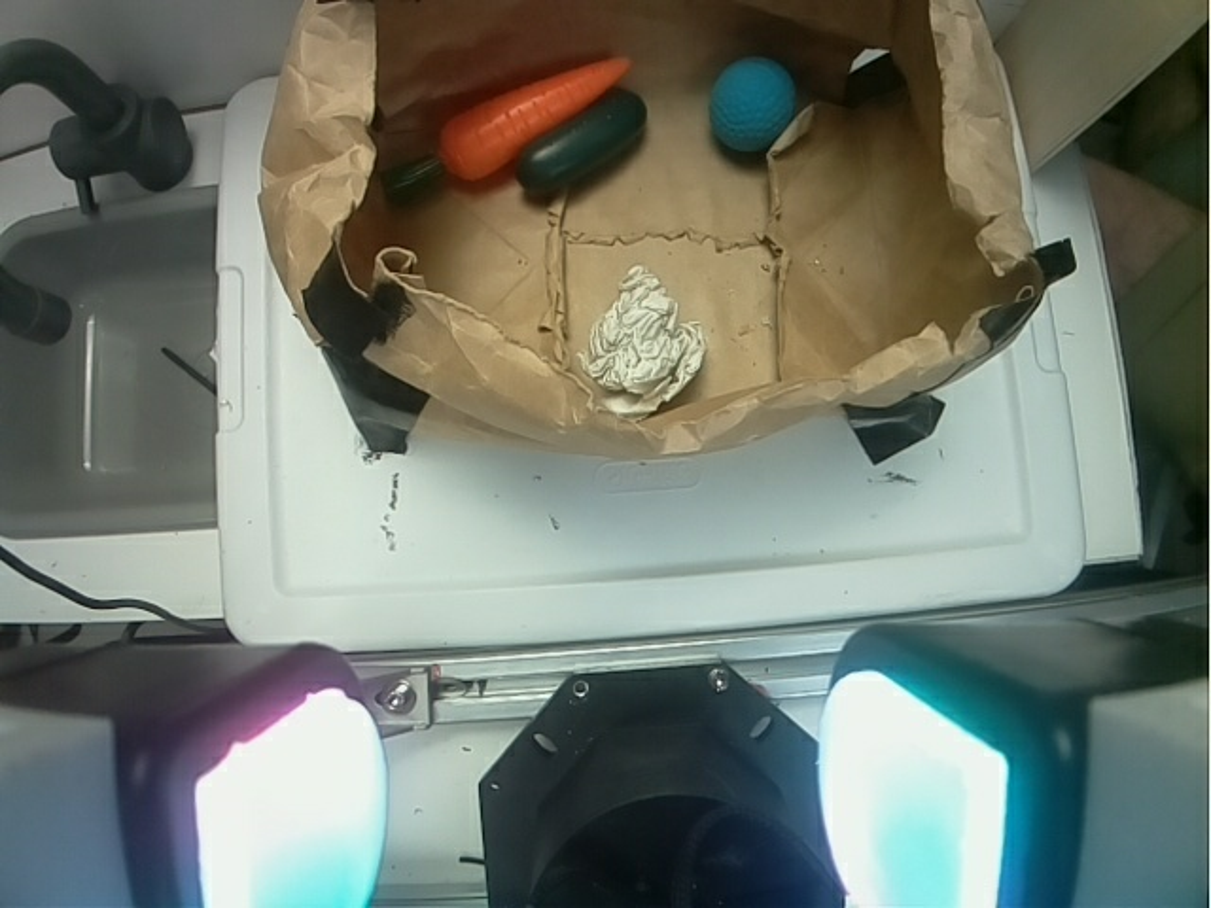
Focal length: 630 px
distance the white paper near (646, 343) and the white lid near (663, 532)
Use mm. Roughly is fine. Number only.

86

Jaw opening for the white paper near (646, 343) in mm? Roughly is fine. Number only.

49

From the camera, how far is the white lid near (663, 532) in mm? Roughly is fine. Number only.

286

Do you think the white paper near (646, 343) or the grey sink near (103, 379) is closer to the camera?

white paper

